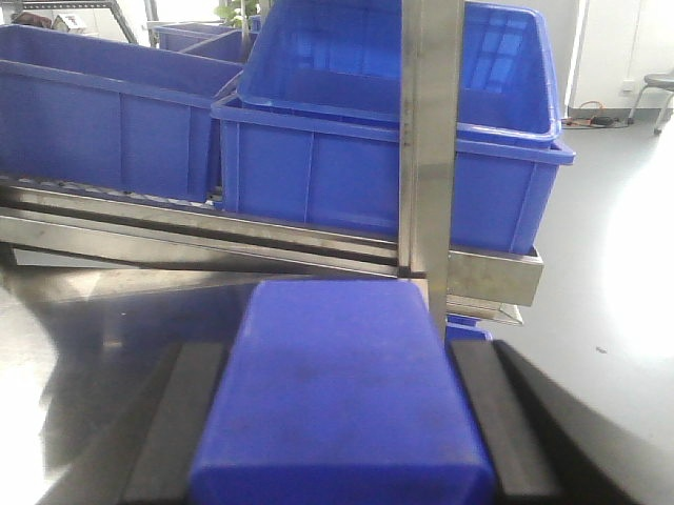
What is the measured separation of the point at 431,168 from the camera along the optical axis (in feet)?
1.981

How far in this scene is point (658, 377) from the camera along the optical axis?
4.914ft

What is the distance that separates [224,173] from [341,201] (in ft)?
0.537

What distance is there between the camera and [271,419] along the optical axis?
3.25 inches

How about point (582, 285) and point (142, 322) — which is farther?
point (582, 285)

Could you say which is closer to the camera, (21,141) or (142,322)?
(142,322)

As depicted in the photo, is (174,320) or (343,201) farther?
(343,201)

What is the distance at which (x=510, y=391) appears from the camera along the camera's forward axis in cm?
9.4

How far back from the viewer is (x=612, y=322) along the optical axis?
176.4 cm

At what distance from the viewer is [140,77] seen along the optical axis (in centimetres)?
93.6

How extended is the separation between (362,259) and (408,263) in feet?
0.234

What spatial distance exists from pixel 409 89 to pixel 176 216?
0.353 metres

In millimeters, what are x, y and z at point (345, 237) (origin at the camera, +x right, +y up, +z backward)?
(13, -3, -698)

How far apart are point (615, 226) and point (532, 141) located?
6.937 ft

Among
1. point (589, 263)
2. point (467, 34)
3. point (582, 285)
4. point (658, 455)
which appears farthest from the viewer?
point (589, 263)

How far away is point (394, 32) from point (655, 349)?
1.336 metres

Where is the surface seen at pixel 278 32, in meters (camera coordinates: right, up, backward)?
(-0.089, 0.311, -0.803)

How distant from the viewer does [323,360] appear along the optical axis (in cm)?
9.6

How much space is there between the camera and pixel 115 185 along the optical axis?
0.781 m

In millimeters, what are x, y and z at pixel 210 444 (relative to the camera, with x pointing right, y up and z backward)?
(-19, -31, -77)

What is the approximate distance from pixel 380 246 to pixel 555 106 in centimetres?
29.3

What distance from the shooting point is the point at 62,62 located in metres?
0.931

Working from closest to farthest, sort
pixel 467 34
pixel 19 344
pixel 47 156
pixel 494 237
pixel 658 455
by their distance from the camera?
pixel 658 455 → pixel 19 344 → pixel 494 237 → pixel 47 156 → pixel 467 34
